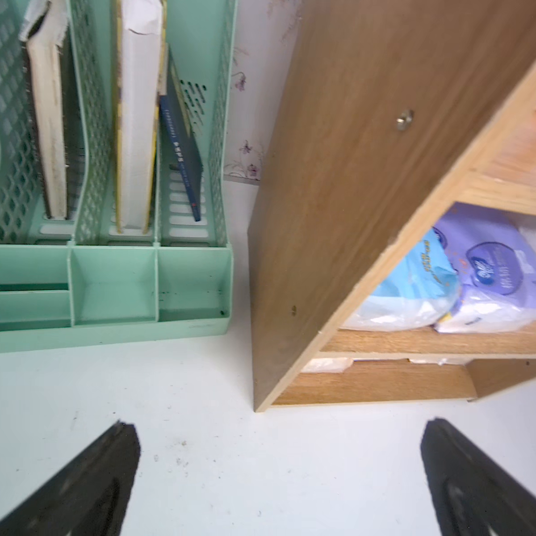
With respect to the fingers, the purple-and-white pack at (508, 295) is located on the right.
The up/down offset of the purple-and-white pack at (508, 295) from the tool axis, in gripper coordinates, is 4 centimeters down.
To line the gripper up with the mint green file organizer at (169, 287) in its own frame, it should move 15 centimeters to the left and 11 centimeters down.
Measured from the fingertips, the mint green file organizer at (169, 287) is 33 centimeters away.
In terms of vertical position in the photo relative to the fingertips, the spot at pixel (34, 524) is further down.
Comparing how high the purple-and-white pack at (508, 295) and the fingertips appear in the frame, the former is higher.
